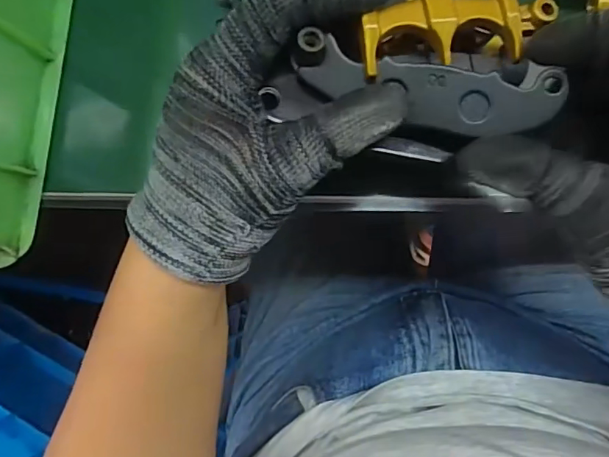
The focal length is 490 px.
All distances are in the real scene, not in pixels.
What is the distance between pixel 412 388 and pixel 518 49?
0.198 m

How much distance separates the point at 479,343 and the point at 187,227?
8.21 inches

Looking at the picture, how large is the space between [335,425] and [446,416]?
0.065 meters

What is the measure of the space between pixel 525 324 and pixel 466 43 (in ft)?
0.690

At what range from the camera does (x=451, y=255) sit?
407 mm

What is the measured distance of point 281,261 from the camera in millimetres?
497

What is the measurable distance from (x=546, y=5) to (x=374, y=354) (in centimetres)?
22.7

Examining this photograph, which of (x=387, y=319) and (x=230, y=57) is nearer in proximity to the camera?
(x=230, y=57)

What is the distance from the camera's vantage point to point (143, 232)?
21.0cm

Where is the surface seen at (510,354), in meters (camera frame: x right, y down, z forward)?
(0.133, 0.080, 0.310)

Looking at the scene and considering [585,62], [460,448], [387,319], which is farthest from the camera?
[387,319]

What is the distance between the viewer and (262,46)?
0.613 ft

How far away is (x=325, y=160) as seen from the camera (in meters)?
0.191

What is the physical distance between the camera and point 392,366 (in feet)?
1.025

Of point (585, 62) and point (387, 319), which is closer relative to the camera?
point (585, 62)

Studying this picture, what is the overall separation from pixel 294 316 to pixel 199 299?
22.3cm

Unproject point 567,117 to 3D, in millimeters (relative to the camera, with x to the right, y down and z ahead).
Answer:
(113, -48, 197)

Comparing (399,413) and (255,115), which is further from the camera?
(399,413)

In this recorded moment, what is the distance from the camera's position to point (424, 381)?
0.960 feet

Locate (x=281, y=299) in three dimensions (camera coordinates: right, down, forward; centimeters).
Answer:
(-2.0, 6.5, 47.5)

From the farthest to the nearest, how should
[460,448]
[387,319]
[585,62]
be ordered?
[387,319] → [460,448] → [585,62]

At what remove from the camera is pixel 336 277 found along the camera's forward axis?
0.452m

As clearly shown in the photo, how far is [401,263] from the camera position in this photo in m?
0.430
